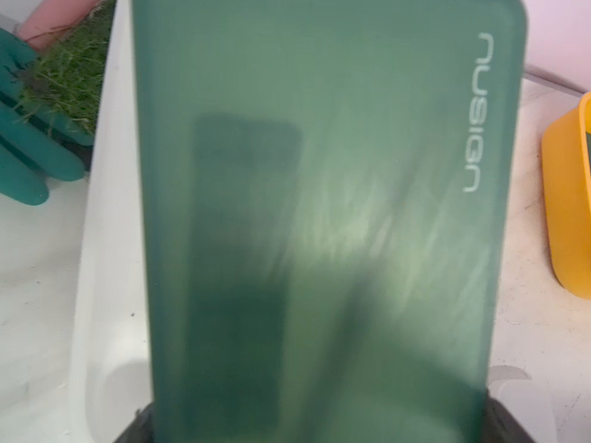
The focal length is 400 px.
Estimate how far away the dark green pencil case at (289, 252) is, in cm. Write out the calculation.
True size ≈ 6.6 cm
Endpoints: (145, 252), (501, 252)
Size in pixels = 501 - 145 = 356 px
Depth = focal length · true size / size in pixels = 400 · 6.6 / 356 = 7.4 cm
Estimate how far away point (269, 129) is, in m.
0.069
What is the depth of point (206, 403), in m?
0.074
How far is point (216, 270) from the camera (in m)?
0.071
